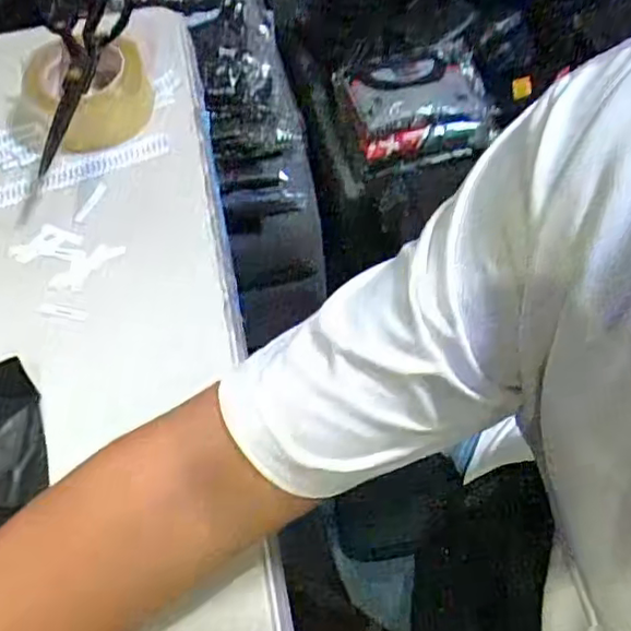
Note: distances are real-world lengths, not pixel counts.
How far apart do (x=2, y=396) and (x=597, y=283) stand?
418mm

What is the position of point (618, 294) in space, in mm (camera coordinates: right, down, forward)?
(116, -8, 254)

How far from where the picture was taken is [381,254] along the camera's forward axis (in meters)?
1.23

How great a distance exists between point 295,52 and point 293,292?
44.7 centimetres

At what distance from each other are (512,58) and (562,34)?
12.6 centimetres

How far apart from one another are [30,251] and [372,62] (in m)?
0.73

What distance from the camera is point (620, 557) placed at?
0.32 meters

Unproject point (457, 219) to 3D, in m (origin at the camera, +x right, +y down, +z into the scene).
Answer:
(0.063, -0.042, 0.295)

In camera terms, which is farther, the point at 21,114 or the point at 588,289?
the point at 21,114

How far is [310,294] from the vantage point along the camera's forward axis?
1.15 m

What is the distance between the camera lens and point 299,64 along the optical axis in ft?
4.21

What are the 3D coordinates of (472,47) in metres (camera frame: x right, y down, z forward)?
(0.273, -0.467, 1.159)

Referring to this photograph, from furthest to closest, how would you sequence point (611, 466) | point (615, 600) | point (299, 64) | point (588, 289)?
point (299, 64), point (615, 600), point (611, 466), point (588, 289)

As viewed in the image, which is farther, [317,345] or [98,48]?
[98,48]

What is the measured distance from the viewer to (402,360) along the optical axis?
0.966 feet

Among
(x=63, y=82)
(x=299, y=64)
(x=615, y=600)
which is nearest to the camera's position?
(x=615, y=600)

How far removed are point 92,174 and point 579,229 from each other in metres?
0.49

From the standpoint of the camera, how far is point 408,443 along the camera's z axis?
321 millimetres

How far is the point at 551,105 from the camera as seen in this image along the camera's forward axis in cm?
28.7

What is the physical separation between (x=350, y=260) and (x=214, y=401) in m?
0.87

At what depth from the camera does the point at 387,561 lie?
57.0 cm

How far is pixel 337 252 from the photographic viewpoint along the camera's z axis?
3.857ft

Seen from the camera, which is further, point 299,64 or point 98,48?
point 299,64
